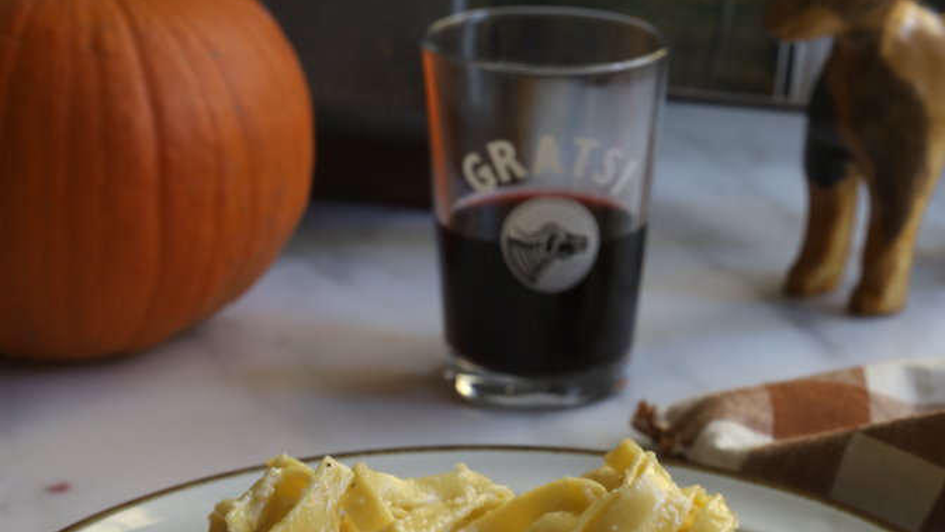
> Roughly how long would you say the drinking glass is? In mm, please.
About 105 mm.
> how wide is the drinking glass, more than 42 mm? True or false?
True.
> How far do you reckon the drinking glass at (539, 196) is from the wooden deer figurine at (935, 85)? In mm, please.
About 133 mm.
